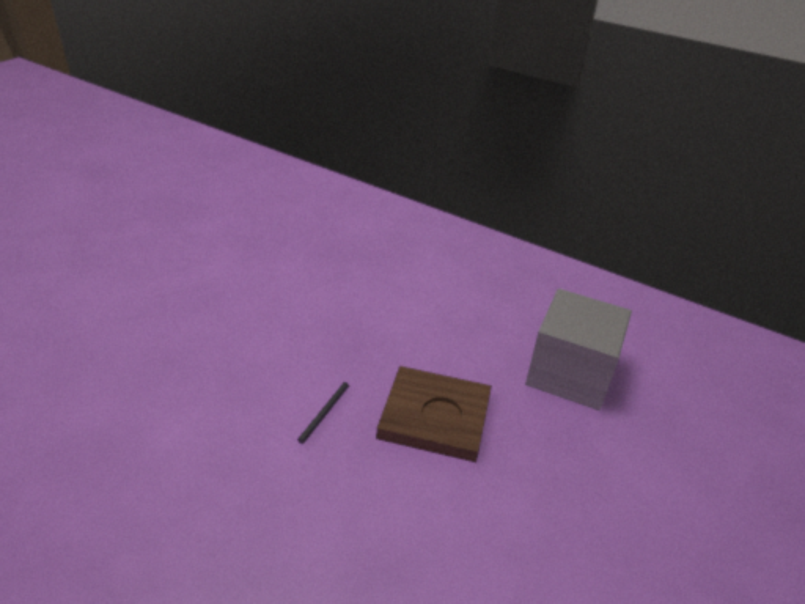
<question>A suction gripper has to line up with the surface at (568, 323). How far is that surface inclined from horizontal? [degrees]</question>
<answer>0 deg.</answer>
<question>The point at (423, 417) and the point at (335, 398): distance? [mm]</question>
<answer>60 mm.</answer>
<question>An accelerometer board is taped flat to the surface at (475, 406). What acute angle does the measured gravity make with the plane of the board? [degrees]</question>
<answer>90 deg.</answer>
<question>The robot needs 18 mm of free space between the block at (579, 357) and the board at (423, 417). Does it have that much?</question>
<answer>Yes.</answer>
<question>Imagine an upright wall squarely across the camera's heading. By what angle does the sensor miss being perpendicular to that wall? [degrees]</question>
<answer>51 deg.</answer>
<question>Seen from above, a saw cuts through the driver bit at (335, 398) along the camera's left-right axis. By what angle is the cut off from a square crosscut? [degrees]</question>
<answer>24 deg.</answer>
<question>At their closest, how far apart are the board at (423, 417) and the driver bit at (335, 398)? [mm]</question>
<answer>29 mm.</answer>
